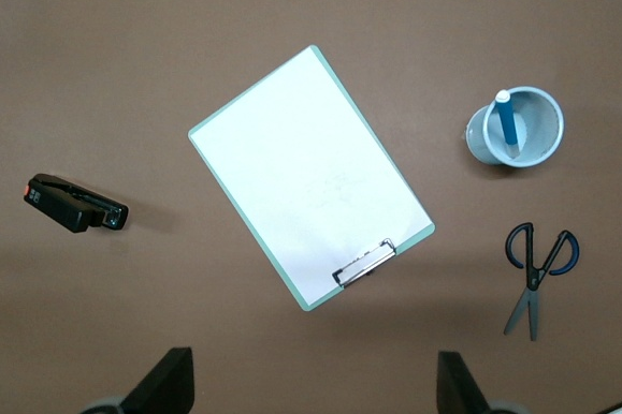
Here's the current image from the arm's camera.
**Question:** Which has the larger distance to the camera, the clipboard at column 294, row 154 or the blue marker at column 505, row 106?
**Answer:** clipboard

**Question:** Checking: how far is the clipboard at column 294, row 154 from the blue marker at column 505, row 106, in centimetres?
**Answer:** 28.1

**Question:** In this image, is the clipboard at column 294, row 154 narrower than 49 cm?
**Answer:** yes

